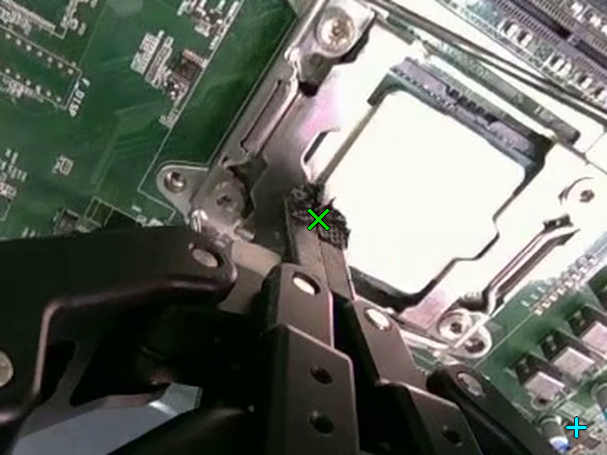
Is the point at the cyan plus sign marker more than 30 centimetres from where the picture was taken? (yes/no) No.
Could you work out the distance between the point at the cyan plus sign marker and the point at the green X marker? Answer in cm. 11.2 centimetres.
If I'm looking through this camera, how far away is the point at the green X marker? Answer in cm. 15.3 centimetres.
